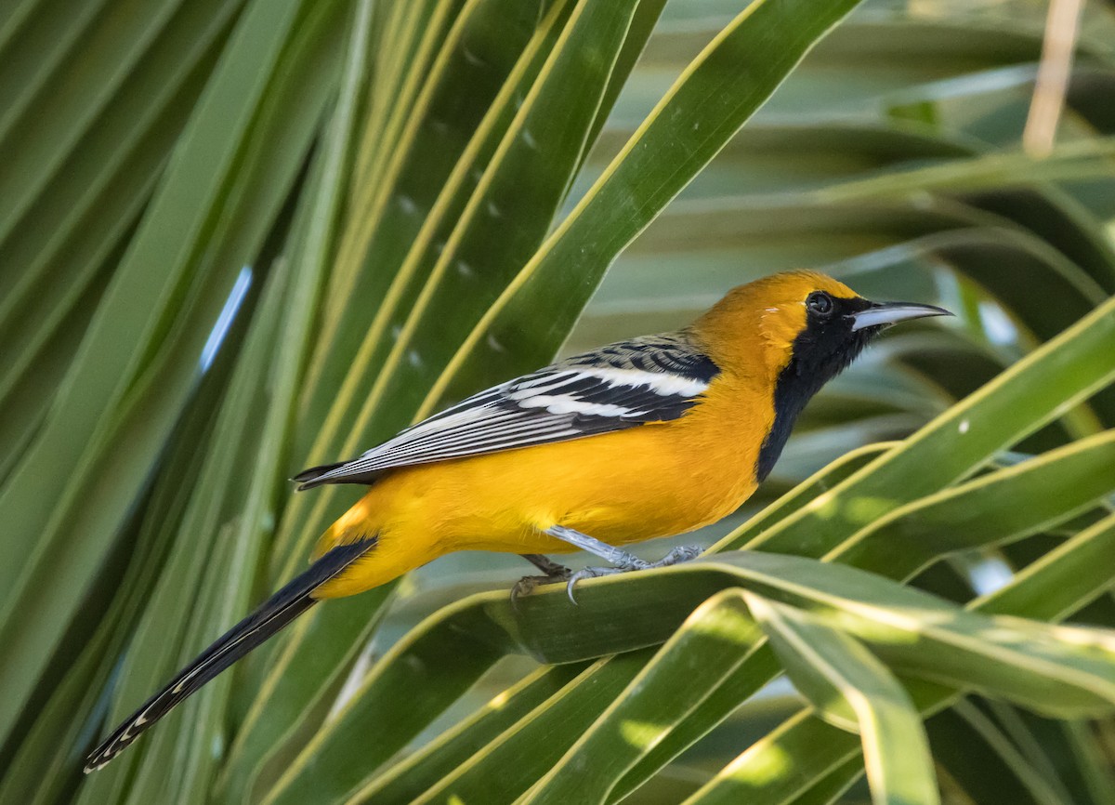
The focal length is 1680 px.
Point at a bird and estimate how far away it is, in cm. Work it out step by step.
Position in the image: (573, 458)
Edges: (85, 766), (948, 311)
Size in the image = sqrt((948 - 85)**2 + (766 - 311)**2) = 976 px
Physical size ~ 18.5 cm
Distance = focal length * physical size / size in the image = 1680 * 18.5 / 976 = 31.8 cm
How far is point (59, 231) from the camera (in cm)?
27.2
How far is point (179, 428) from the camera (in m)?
0.277
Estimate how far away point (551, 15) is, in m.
0.276
